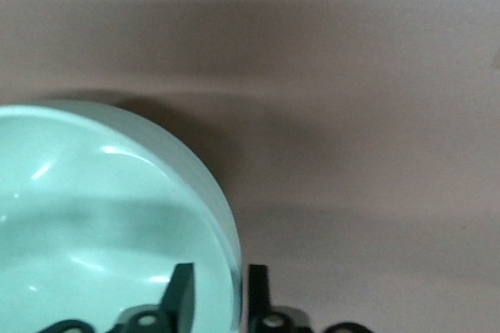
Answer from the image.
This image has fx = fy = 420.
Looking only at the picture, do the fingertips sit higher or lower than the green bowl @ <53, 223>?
The fingertips are lower in the picture.
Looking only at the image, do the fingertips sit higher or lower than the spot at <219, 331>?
In the image, the fingertips appear higher than the spot at <219, 331>.
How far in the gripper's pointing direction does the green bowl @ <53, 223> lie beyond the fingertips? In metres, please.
Roughly 0.037 meters.
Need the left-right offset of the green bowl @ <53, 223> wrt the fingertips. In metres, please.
For the green bowl @ <53, 223>: 0.083 meters left.
